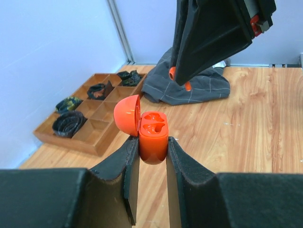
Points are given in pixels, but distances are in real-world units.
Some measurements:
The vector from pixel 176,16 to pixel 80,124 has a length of 43.9 centimetres.
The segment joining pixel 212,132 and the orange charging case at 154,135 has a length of 38.8 centimetres.
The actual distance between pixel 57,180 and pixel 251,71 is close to 71.2 centimetres.
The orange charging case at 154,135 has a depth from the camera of 11.9 centimetres.
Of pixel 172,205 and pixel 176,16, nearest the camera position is pixel 172,205.
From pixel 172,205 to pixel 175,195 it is 1.0 centimetres.
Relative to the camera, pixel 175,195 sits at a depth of 8.2 centimetres.
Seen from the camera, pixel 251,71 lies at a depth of 63.1 centimetres.
